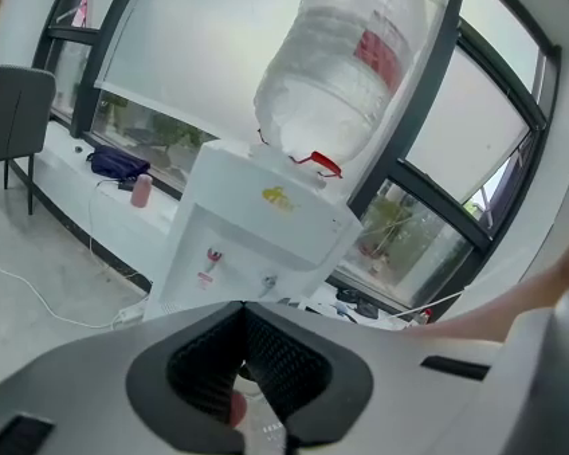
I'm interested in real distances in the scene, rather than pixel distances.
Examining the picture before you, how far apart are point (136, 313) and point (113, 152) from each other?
0.825 metres

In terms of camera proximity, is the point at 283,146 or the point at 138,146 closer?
the point at 283,146

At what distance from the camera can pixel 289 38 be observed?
0.268m

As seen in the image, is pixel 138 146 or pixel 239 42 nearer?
pixel 239 42

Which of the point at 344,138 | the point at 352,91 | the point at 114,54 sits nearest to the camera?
the point at 352,91

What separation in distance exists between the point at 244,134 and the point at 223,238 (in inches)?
27.71

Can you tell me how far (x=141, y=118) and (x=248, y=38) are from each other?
76.6 centimetres

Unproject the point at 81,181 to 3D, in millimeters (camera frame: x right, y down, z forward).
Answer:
(-954, -195, 656)

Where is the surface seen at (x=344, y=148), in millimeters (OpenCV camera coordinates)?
(112, -141, 352)

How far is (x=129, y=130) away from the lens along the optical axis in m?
0.932

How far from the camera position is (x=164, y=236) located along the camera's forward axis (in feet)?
2.402

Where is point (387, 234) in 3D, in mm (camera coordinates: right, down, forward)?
(589, 46, 1140)

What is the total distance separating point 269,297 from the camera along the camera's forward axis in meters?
0.428

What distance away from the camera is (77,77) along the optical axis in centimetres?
78.9

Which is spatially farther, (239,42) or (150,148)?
(150,148)

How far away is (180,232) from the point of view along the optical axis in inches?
13.29

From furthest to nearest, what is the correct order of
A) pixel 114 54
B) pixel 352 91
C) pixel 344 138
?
pixel 114 54 > pixel 344 138 > pixel 352 91

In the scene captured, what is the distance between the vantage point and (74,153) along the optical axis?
2.328ft

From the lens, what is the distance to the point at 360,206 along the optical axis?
0.910 m

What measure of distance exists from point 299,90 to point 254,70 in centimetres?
73.2

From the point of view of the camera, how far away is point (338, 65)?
257mm

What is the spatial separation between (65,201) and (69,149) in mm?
314

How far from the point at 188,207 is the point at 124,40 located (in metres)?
1.365
